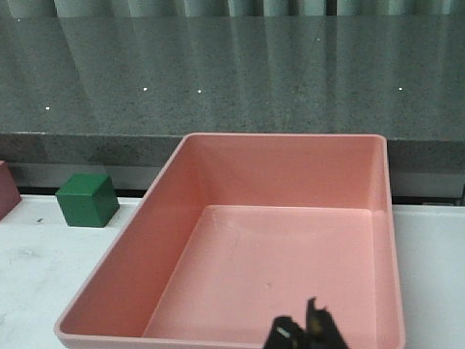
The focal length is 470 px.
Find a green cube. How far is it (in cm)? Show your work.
Position in the image: (87, 198)
Edges: (87, 174), (87, 226)
Apparent size = 226 - 174 = 52 px
Real size ≈ 6.6 cm
Distance = focal length * real size / apparent size = 470 * 6.6 / 52 = 59.7 cm
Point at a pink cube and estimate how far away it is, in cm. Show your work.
Position in the image: (5, 197)
Edges: (5, 162), (5, 215)
Apparent size = 215 - 162 = 53 px
Real size ≈ 6.8 cm
Distance = focal length * real size / apparent size = 470 * 6.8 / 53 = 60.3 cm
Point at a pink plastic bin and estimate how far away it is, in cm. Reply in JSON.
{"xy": [254, 224], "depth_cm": 58.4}
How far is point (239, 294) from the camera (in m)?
0.488
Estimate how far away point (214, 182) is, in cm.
60.1
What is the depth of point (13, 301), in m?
0.500
